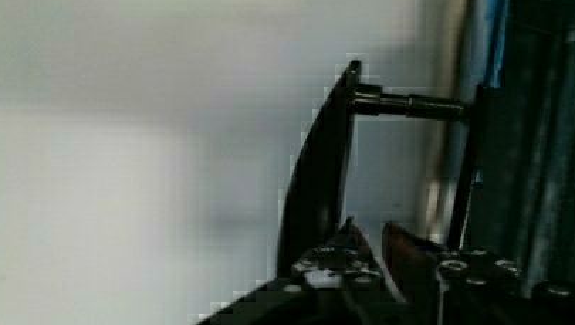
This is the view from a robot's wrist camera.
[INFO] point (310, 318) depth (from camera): 10.4 centimetres
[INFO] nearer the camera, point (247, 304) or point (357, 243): point (247, 304)
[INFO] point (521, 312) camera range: 9.0 centimetres
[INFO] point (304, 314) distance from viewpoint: 10.3 centimetres
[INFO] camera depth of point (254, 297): 10.2 centimetres
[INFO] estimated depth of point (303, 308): 10.2 centimetres
